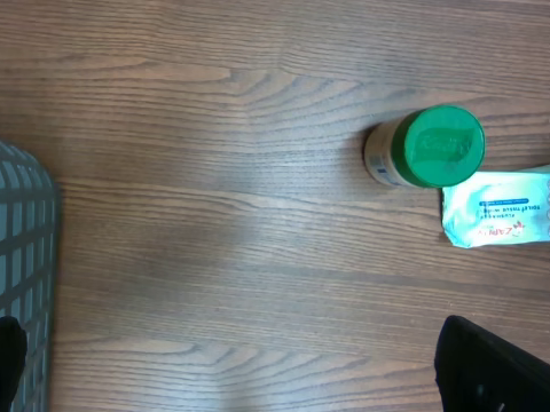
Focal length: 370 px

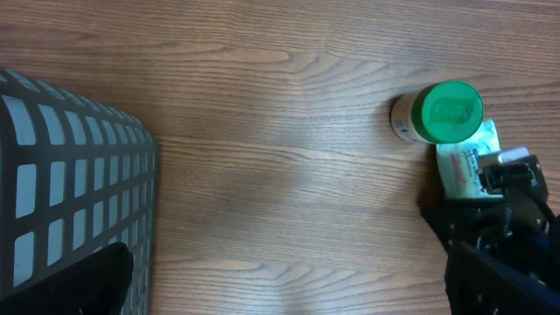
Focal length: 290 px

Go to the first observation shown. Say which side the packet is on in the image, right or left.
right
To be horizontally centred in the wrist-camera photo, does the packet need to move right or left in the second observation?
left
